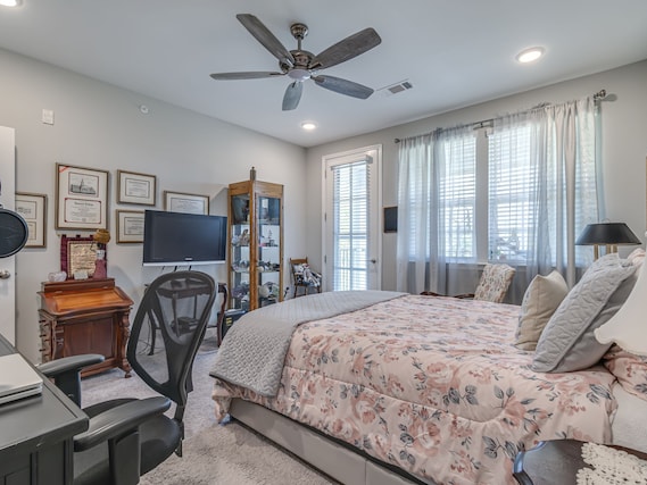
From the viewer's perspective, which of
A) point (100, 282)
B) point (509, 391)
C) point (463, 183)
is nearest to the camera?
point (509, 391)

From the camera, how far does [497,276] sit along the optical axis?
3.39 meters

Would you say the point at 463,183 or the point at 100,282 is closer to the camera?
the point at 100,282

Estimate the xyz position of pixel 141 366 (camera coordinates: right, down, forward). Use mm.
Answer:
(-885, 602, 1623)

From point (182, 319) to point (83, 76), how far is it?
308 cm

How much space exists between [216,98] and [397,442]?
3.67 m

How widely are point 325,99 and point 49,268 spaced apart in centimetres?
319

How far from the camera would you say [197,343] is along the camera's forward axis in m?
1.43

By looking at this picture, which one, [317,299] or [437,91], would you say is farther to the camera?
[437,91]

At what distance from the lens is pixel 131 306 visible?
9.96 ft

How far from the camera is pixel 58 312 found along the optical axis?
102 inches

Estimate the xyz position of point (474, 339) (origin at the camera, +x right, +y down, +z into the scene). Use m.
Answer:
(0.78, 0.50, 1.76)

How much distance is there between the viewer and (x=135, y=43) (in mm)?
2712

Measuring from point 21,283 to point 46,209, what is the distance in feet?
2.20

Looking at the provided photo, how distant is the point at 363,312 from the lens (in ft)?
7.77

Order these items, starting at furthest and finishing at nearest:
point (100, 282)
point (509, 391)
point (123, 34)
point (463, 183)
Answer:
point (463, 183), point (100, 282), point (123, 34), point (509, 391)

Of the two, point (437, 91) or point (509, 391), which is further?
point (437, 91)

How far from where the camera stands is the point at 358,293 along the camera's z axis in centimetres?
311

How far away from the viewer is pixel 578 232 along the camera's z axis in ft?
10.5

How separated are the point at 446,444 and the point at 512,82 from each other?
346cm

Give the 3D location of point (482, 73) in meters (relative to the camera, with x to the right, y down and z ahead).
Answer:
(1.50, -1.60, 3.21)

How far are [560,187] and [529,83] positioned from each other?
110cm

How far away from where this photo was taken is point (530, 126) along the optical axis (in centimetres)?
349
